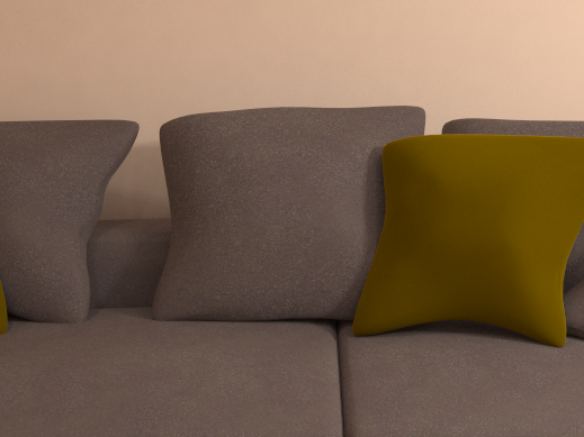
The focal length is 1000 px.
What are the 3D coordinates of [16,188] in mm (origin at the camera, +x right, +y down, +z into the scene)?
(-791, -87, 2862)

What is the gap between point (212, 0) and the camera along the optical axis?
3.26 meters

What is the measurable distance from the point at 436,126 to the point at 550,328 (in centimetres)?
114

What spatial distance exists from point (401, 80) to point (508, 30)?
14.8 inches

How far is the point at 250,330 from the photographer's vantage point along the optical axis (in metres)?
2.63

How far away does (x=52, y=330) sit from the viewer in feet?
8.90

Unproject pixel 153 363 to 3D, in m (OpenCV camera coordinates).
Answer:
(-0.33, 0.34, 2.34)

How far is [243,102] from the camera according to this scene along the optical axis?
10.9ft

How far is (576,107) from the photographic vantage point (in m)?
3.30

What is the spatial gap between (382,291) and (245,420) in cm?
63

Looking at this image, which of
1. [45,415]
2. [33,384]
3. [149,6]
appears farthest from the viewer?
[149,6]

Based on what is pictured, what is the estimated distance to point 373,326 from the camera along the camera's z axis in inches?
100

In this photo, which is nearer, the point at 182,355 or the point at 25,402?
the point at 25,402

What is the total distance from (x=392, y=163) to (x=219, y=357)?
713 mm

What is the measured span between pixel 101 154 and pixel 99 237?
0.25 meters

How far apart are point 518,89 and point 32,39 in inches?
63.2

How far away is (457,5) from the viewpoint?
10.6ft

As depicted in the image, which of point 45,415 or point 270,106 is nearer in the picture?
point 45,415

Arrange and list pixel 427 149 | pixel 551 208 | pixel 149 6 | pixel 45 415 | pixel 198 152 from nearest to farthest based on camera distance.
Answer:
pixel 45 415 → pixel 551 208 → pixel 427 149 → pixel 198 152 → pixel 149 6

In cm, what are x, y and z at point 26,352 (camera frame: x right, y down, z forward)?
(-67, 34, 251)

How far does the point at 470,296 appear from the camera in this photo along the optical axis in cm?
244

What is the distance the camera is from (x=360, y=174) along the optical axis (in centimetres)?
273

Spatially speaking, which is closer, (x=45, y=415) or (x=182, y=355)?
(x=45, y=415)
